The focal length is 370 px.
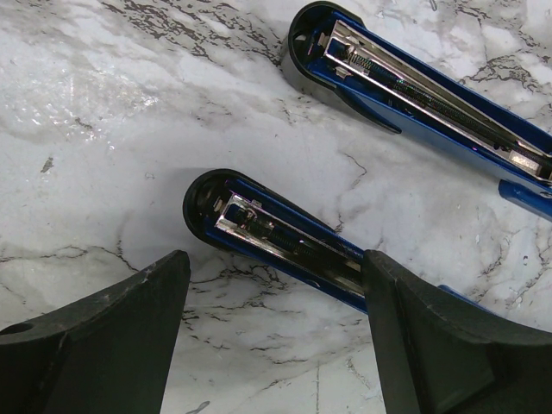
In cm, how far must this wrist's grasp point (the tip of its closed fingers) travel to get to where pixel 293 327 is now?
4.6

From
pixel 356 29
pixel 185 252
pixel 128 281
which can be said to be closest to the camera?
pixel 128 281

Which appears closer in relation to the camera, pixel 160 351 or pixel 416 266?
pixel 160 351

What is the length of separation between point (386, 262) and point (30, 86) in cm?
13.6

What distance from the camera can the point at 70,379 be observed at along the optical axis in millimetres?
69

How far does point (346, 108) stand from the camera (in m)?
0.163

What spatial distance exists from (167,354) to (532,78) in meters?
0.213

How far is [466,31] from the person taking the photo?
0.562 feet

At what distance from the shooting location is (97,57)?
136 millimetres

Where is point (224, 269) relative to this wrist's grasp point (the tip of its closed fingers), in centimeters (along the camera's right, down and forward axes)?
(-2.2, 0.6, 1.3)

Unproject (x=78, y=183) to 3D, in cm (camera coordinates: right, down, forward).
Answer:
(-7.3, -0.9, 14.2)

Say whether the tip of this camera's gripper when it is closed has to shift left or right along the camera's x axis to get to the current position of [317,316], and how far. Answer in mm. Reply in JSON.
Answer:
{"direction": "right", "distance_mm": 20}

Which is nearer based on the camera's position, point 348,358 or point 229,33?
point 229,33

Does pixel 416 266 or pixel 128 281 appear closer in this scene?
pixel 128 281

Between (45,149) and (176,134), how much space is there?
4.6 centimetres

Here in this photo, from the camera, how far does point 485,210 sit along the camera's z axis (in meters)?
0.194

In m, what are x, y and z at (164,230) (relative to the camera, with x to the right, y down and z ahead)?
(-0.045, 0.010, 0.153)

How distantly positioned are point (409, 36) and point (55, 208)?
0.533ft

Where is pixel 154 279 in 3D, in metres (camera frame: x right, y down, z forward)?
(-0.035, 0.021, 0.111)

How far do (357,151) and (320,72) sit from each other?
0.048 meters

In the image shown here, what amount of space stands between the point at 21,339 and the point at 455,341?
75 mm

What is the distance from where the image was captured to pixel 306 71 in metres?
0.130

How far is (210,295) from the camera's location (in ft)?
0.535

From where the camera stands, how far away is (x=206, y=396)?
17.1 cm

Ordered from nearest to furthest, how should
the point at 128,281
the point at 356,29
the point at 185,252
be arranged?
1. the point at 128,281
2. the point at 356,29
3. the point at 185,252

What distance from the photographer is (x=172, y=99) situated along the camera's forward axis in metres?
0.145

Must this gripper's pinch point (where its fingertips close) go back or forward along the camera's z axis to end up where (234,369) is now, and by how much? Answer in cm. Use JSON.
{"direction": "forward", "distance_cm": 2.3}
